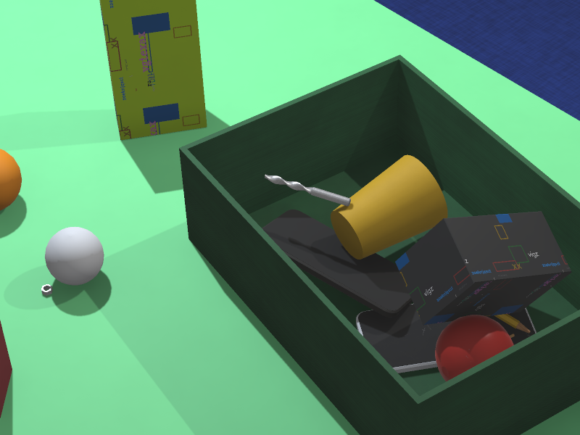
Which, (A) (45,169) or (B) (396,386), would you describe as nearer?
(B) (396,386)

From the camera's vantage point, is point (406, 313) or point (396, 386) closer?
point (396, 386)

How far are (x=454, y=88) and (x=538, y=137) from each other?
4.78 inches

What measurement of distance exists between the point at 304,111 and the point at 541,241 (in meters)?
0.284

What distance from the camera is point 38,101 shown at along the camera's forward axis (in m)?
1.600

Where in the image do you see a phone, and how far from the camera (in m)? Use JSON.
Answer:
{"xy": [338, 264], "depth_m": 1.344}

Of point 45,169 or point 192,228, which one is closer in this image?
point 192,228

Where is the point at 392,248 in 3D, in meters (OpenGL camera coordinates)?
(0.102, -0.031, -1.404)

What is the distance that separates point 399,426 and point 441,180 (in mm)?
378

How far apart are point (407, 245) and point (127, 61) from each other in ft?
1.153

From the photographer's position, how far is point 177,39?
147.1 centimetres

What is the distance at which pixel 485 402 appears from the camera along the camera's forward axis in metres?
1.165

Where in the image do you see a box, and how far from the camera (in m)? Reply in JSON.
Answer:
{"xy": [481, 266], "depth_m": 1.202}

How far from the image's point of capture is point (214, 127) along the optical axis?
5.108 ft

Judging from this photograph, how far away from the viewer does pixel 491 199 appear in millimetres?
1391

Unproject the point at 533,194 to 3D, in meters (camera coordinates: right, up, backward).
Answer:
(0.228, 0.021, -1.323)

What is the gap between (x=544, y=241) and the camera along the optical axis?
4.147 ft

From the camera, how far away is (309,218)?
139.9 cm

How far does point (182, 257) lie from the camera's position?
1.408 m
